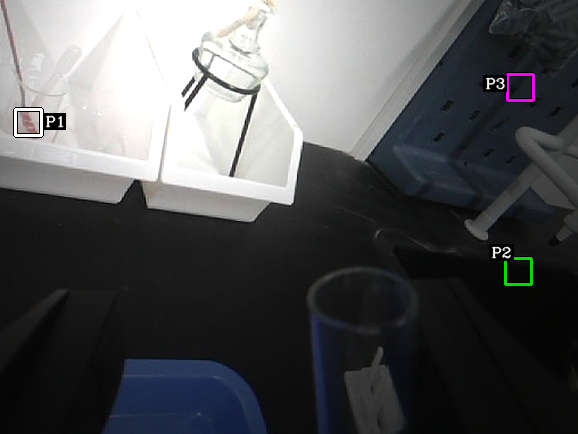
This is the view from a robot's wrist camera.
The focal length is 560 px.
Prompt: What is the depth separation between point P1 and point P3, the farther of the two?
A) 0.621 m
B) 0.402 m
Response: B

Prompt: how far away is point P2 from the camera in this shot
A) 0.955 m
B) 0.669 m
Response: A

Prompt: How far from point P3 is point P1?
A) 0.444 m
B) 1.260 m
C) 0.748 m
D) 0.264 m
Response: C

